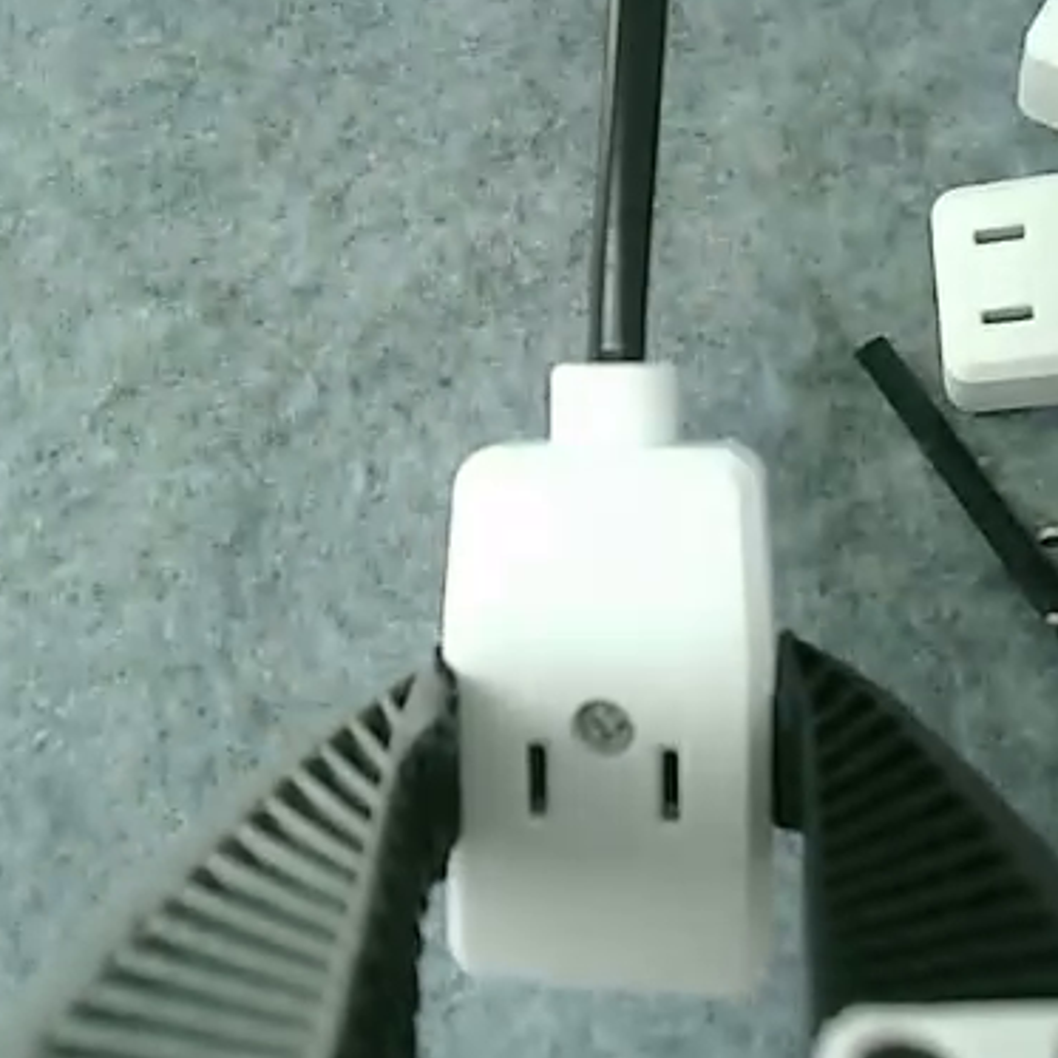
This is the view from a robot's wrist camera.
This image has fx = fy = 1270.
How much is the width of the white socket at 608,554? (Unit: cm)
3.0 centimeters
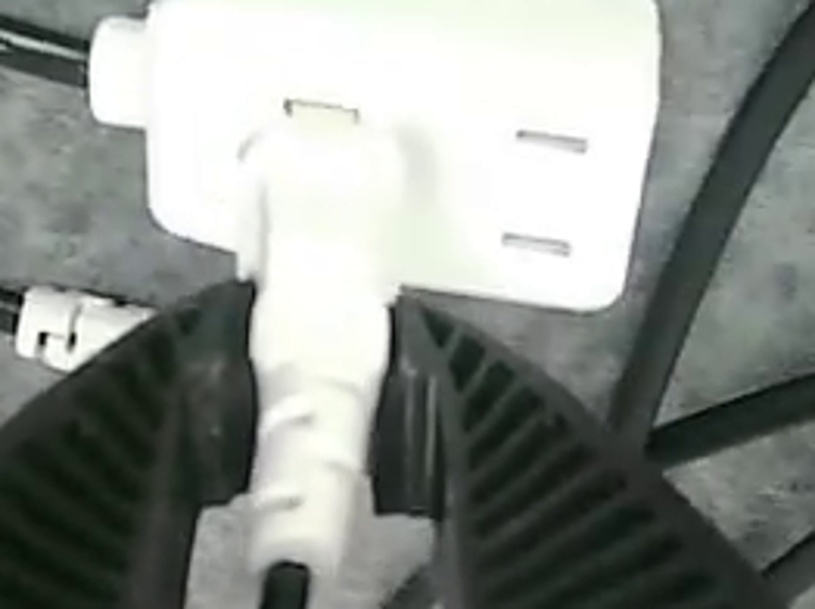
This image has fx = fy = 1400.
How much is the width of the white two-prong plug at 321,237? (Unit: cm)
1.2 centimeters
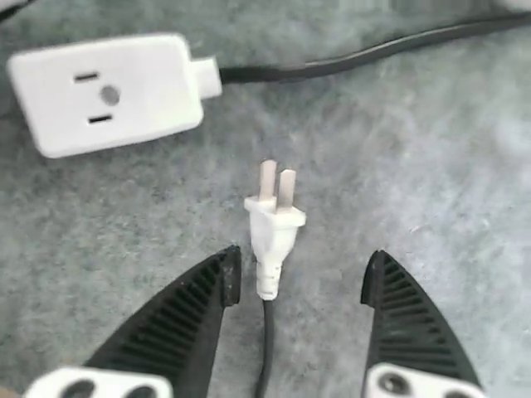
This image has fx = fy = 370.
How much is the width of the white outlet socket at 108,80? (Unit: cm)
2.9 centimeters
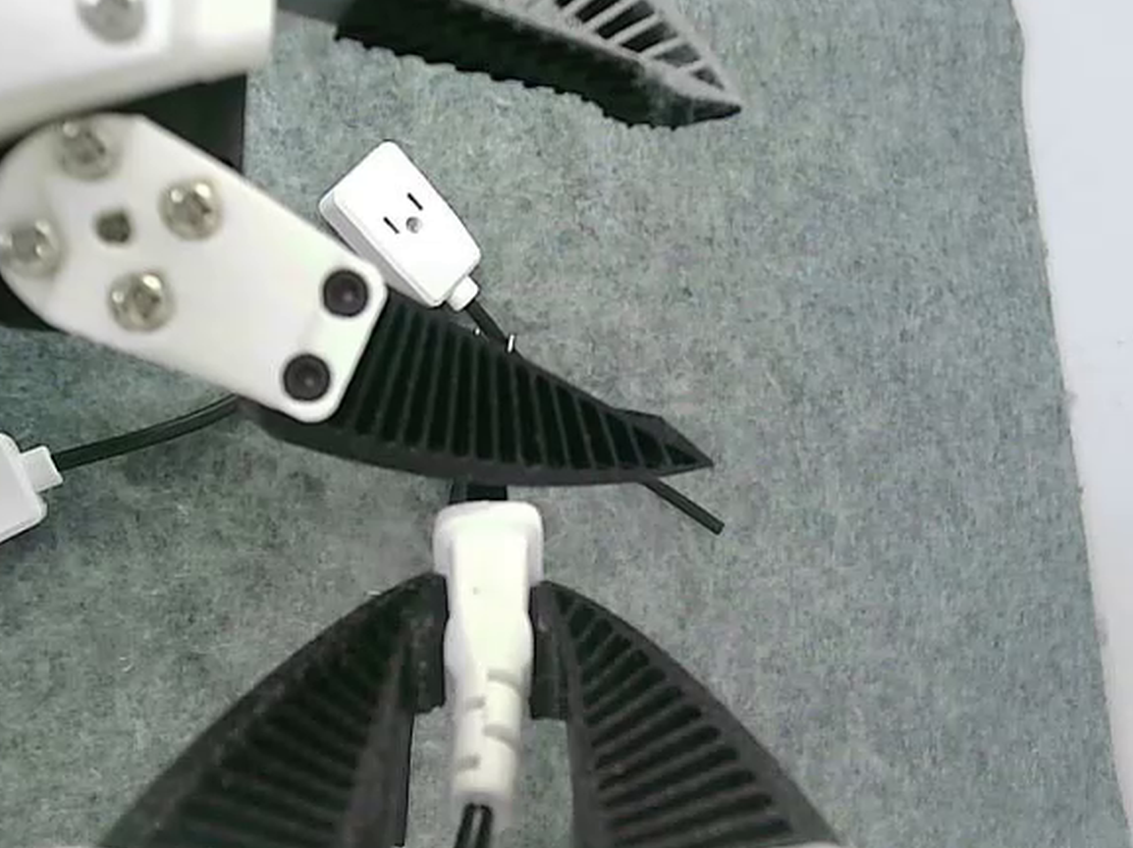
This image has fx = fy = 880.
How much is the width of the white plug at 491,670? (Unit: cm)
1.2 centimeters
